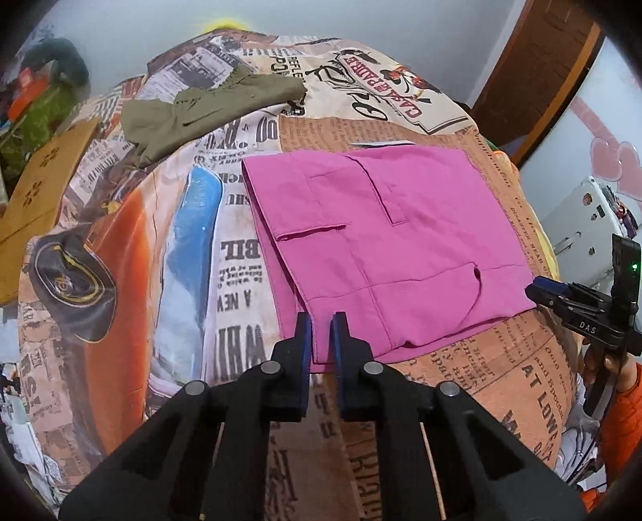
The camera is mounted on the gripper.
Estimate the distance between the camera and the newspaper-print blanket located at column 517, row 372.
120 mm
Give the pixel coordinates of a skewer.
skewer not found
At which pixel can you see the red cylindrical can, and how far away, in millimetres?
no red cylindrical can in view
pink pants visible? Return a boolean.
true
